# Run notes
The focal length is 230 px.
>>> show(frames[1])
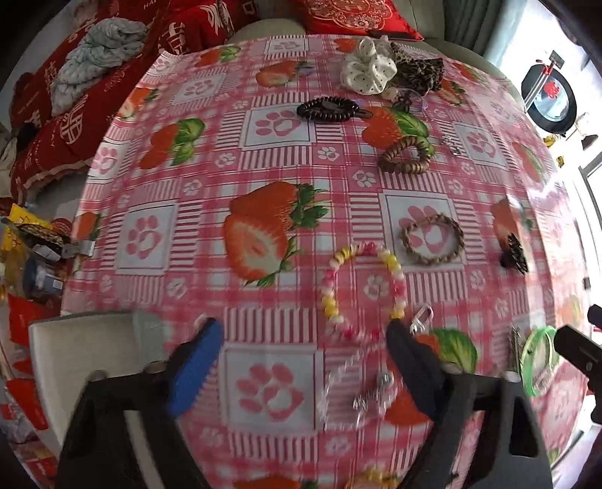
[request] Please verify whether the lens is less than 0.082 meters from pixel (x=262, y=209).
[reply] nope
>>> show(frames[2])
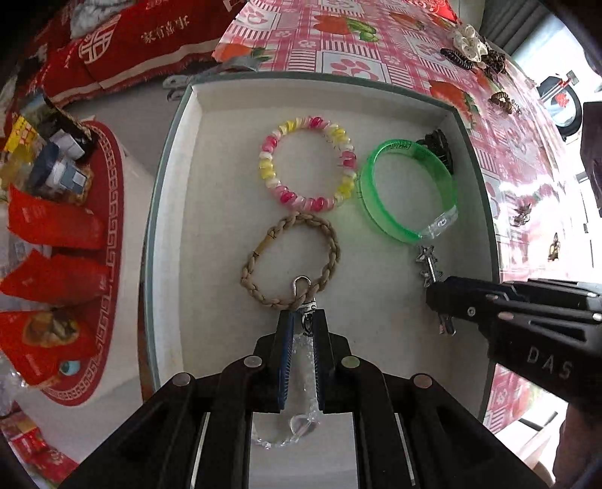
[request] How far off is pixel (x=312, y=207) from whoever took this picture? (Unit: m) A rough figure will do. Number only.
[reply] 0.13
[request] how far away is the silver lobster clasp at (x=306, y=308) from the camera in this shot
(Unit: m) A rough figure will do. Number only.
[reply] 0.13
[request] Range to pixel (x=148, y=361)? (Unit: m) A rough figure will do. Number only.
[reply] 0.09
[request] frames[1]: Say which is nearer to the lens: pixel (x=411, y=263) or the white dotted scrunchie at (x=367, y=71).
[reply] pixel (x=411, y=263)
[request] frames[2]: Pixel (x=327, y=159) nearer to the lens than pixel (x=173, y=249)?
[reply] nope
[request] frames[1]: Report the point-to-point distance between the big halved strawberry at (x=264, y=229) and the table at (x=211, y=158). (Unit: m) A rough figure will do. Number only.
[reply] 0.10
